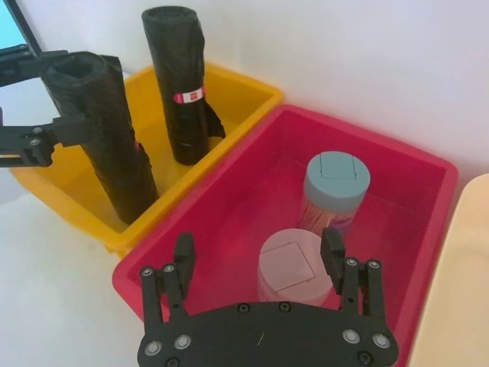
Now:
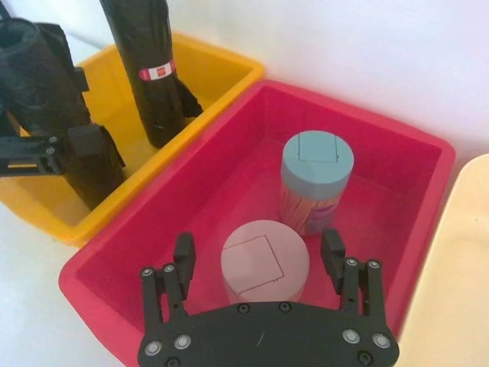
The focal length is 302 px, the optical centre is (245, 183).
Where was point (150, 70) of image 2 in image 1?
[184, 95]
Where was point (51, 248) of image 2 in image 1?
[87, 255]
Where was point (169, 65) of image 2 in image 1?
[200, 90]
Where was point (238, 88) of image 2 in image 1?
[261, 111]
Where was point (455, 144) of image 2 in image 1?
[459, 165]
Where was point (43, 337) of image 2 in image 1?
[83, 337]
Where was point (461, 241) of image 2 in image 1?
[466, 253]
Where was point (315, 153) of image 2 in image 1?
[335, 171]
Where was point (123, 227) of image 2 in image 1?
[165, 234]
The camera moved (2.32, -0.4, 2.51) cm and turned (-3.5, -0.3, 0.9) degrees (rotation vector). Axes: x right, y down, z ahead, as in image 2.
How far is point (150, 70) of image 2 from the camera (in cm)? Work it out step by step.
Same point in image 1: (184, 95)
Lens distortion: small
Without the rotation = (184, 95) rotated by (3.5, 0.3, -0.9) degrees = (183, 76)
Shift in x = 183 - 150 = 33 px
Pixels from centre = 183 - 245 = -62 px
Depth = (focal length * move right - pixels from centre * move ahead) / shift = (302 * 2.32 - (-62) * 2.51) / 33 = (700.64 - (-155.62)) / 33 = 856.26 / 33 = 25.9 cm
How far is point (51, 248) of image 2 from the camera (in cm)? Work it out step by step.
Same point in image 1: (87, 255)
Lens distortion: small
Without the rotation = (87, 255) rotated by (3.5, 0.3, -0.9) degrees = (92, 238)
Shift in x = 92 - 51 = 41 px
Pixels from centre = 92 - 245 = -153 px
Depth = (focal length * move right - pixels from centre * move ahead) / shift = (302 * 2.32 - (-153) * 2.51) / 41 = (700.64 - (-384.03)) / 41 = 1084.67 / 41 = 26.5 cm
